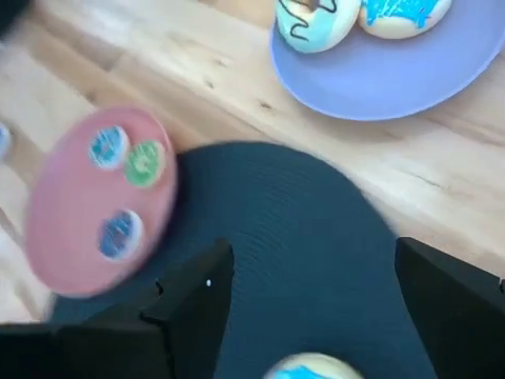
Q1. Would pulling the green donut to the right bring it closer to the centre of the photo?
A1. yes

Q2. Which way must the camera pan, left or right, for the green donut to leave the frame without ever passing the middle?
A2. right

